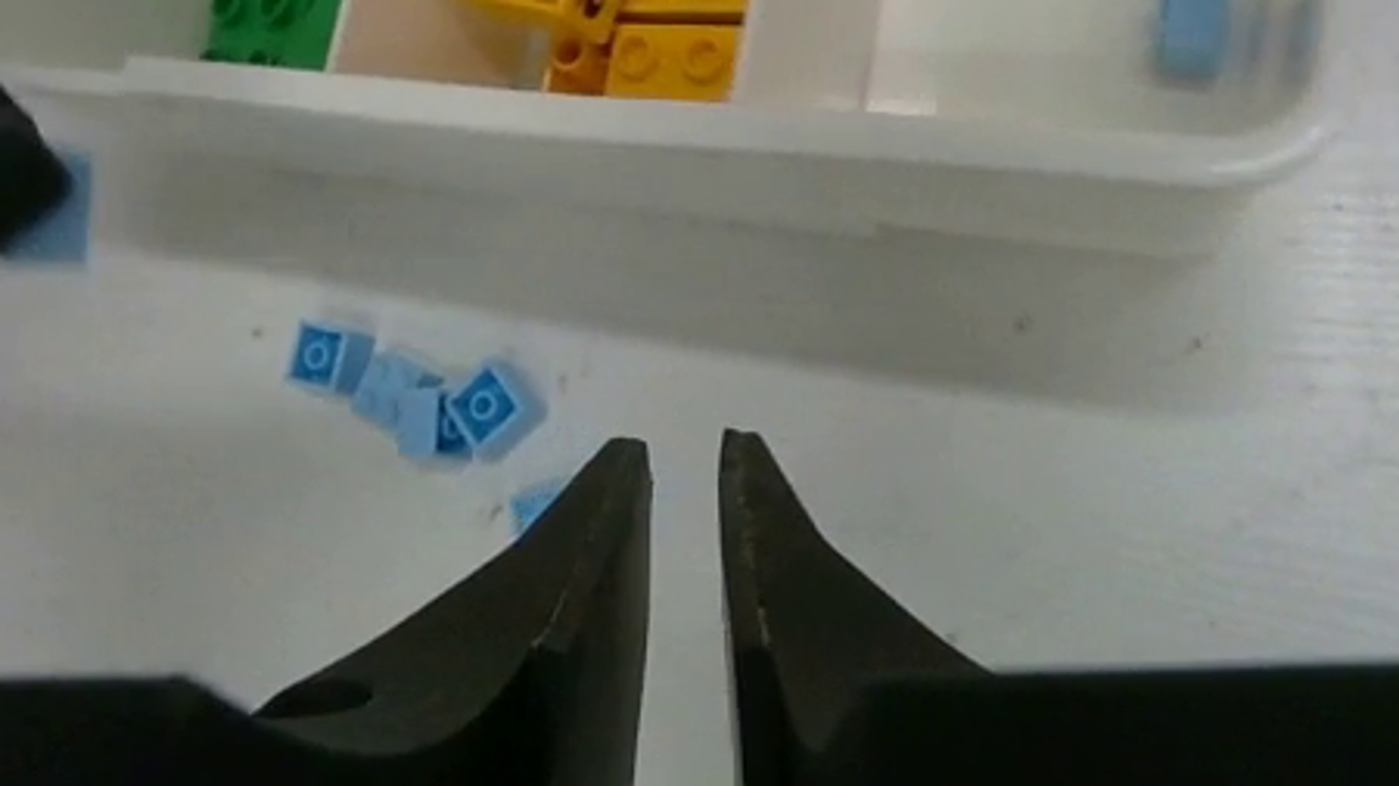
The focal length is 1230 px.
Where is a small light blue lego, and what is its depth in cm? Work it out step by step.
Position in the image: (495, 408)
Edge pixels: (470, 378), (517, 440)
Size in the image = sqrt((517 - 470)^2 + (440 - 378)^2) = 78 px
True size: about 1.8 cm
Distance = focal length * true size / size in the image = 1230 * 1.8 / 78 = 28.4 cm
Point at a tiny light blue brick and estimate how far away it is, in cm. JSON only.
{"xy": [331, 358], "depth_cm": 29.8}
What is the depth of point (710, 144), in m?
0.172
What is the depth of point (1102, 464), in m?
0.235
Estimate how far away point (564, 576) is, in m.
0.100
